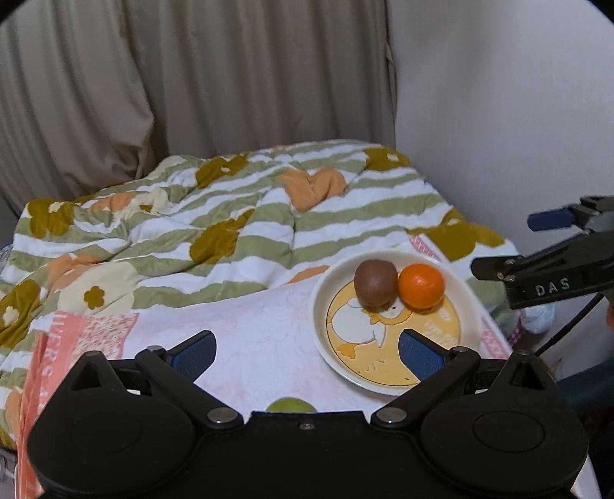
> From the camera's point of view, is the spot at (89, 195) more than 2000 mm away? Return a boolean.
false
> When you look at this photo, can you tell me which of the two, the spot at (392, 152) or the spot at (409, 208), is positioned farther away from the camera that took it?
spot at (392, 152)
> Find which of the spot at (152, 260) and the spot at (362, 86) lies farther from the camera.
spot at (362, 86)
> What's the distance from my viewpoint to the spot at (369, 52)? Report lengths in mm.
1027
> For this image, determine the depth of the spot at (490, 227). Report lengths in mm.
814
